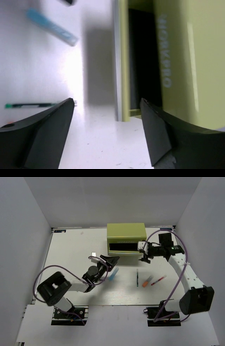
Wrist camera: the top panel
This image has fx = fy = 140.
end effector to the chest at <179, 60> axial: 9.0 centimetres
the chest at <179, 60> left or right of hand: Right
the blue marker at <52, 27> forward offset from fingertips along the gripper's axis: 21.7 centimetres
the blue marker at <52, 27> left or right of hand: Left
the green pen at <29, 104> L-R distance from jaws: Left: 17.3 centimetres
